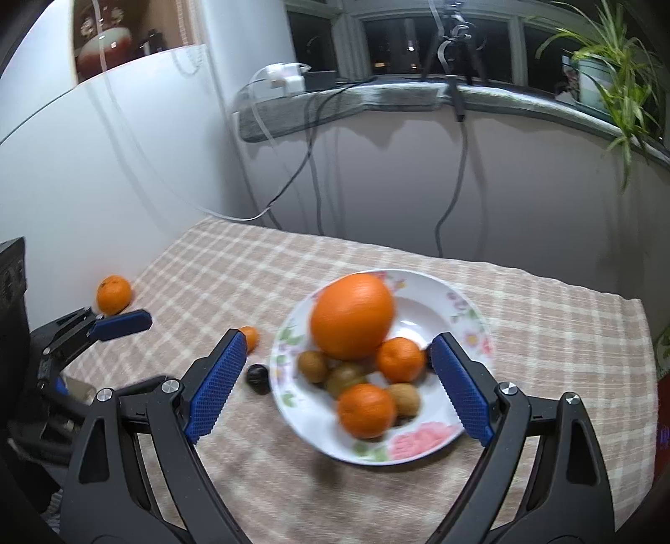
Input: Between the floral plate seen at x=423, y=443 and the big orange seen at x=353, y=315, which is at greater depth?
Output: big orange
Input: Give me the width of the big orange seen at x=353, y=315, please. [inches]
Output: 2.3
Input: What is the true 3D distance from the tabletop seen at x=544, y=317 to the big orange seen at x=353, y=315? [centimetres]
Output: 21.2
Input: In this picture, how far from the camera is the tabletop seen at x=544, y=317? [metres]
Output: 0.206
